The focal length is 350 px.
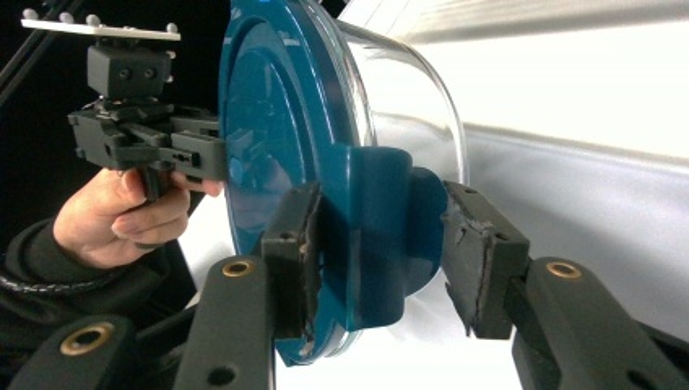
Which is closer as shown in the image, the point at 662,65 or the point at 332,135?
the point at 332,135

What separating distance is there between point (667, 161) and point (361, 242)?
0.531 feet

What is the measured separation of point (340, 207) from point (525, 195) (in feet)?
0.51

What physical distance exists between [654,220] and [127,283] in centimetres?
40.7

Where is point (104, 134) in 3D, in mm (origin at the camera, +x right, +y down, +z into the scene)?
(-145, -37, 213)

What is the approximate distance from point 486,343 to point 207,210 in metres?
0.44

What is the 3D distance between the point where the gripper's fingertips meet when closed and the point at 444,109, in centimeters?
18.6

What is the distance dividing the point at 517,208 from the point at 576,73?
0.288 feet

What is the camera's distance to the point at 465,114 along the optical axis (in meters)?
0.25

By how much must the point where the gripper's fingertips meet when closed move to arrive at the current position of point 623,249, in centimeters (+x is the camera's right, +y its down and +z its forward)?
(11.9, 1.9, 4.8)

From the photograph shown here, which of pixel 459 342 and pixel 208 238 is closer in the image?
pixel 459 342

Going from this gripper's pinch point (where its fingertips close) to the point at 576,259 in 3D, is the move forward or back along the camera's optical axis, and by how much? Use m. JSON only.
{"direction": "forward", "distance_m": 0.058}

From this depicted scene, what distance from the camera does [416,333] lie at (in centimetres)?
20.5

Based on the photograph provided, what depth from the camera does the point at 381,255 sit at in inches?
3.67

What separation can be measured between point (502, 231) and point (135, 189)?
0.800ft

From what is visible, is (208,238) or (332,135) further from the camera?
(208,238)

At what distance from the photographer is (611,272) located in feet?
0.52

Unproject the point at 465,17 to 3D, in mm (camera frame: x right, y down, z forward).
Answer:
(108, -157, 311)

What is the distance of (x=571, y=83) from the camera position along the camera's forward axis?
206 millimetres

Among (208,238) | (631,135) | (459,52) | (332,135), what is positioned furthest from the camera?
(208,238)

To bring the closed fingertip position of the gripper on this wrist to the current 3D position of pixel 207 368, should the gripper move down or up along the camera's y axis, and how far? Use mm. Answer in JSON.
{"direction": "down", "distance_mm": 16}

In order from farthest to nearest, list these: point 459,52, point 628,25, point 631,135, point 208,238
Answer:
1. point 208,238
2. point 459,52
3. point 628,25
4. point 631,135

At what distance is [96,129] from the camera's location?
219 mm

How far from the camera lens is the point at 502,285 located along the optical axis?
0.236ft

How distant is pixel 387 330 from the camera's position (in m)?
0.22

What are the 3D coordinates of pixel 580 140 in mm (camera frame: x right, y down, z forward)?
(127, -29, 187)

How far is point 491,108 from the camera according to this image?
0.24 m
